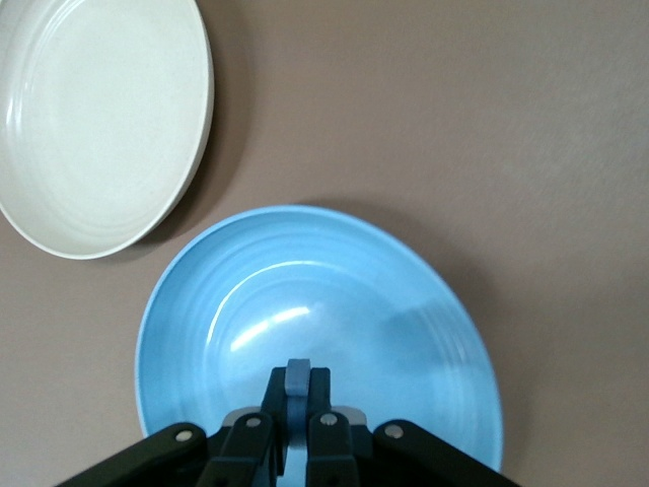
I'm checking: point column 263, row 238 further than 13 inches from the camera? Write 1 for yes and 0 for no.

0

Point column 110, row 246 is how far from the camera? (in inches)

about 9.4 inches

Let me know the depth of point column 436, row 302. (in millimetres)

about 176 millimetres

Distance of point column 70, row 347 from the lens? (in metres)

about 0.282 metres

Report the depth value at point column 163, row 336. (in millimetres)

about 230 millimetres

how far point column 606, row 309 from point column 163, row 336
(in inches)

about 8.9 inches

